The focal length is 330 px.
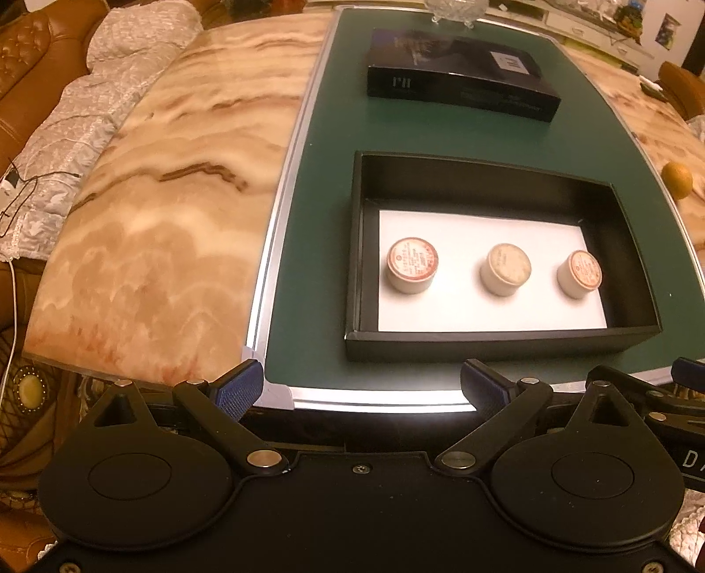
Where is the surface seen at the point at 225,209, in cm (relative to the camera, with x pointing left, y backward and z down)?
(14.1, -31.9, -7.8)

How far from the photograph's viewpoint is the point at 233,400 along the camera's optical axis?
101 mm

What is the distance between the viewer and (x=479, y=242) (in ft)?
0.934

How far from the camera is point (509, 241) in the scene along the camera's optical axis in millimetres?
286

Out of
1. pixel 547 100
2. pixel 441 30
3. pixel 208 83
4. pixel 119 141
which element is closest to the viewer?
pixel 547 100

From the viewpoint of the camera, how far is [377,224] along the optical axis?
292mm

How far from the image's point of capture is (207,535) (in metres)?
0.038

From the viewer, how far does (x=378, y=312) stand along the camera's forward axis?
0.255 meters

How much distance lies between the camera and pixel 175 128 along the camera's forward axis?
0.393 meters

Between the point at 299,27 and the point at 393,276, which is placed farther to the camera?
the point at 299,27

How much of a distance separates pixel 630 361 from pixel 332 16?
2.664 feet

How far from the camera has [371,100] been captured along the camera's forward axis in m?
0.384

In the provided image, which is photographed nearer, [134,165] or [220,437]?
[220,437]

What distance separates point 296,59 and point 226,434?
1.944ft

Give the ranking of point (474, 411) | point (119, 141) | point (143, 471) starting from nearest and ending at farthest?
point (143, 471)
point (474, 411)
point (119, 141)

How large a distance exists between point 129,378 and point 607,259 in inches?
18.65

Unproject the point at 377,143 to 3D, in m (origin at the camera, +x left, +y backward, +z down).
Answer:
(-0.019, -0.345, -0.157)

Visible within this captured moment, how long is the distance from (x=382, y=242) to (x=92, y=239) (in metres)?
0.353

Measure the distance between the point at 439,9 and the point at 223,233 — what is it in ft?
2.115

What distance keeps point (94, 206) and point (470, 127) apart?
0.511m

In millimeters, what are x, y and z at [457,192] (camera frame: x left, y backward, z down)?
(-89, -289, -85)

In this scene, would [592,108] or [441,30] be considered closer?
[592,108]

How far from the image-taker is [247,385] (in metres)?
0.114
